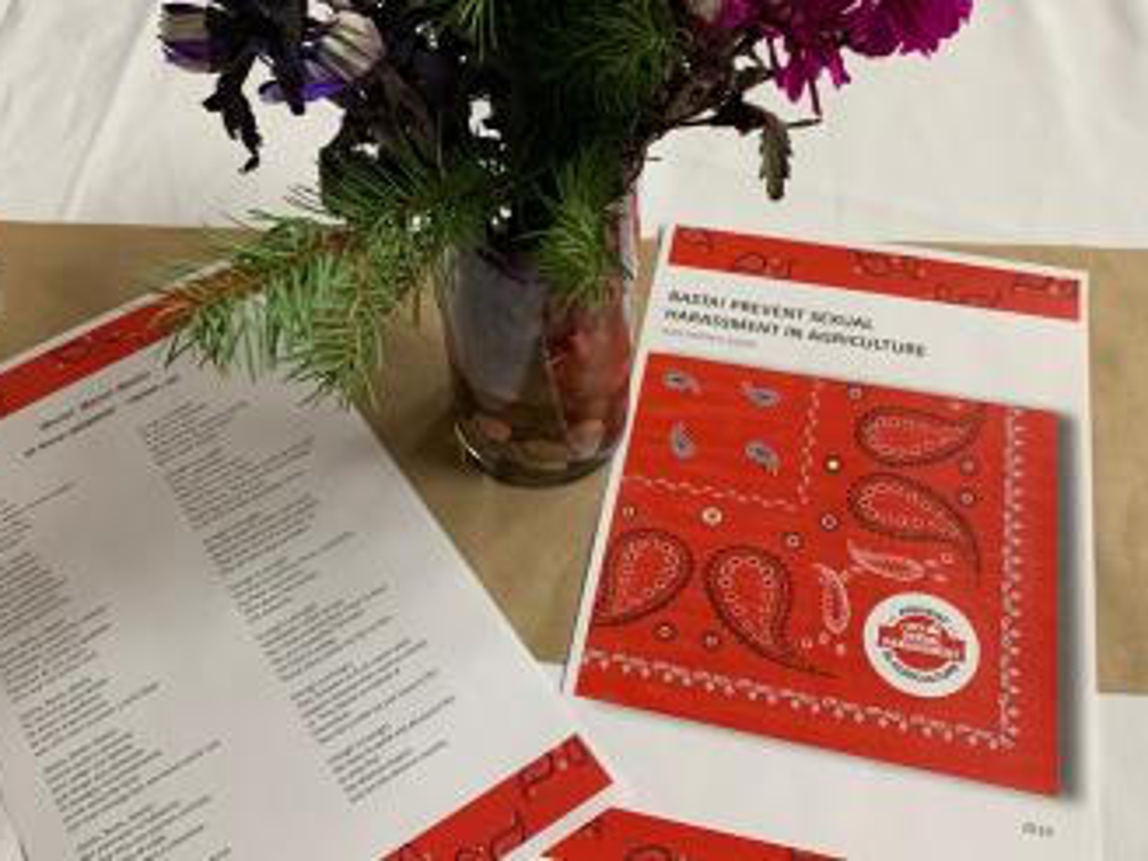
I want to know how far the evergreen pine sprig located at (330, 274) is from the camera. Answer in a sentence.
I'd estimate 103.2 cm.

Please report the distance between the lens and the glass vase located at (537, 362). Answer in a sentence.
That's 113.7 cm.

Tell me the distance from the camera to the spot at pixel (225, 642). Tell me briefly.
114.4 cm from the camera.

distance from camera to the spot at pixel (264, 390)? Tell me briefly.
124.5 cm or so.

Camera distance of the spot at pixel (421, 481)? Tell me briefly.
About 120.7 cm.

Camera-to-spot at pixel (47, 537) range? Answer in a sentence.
The depth is 119.3 cm.

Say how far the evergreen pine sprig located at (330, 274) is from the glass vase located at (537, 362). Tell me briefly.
Just about 14.7 cm.

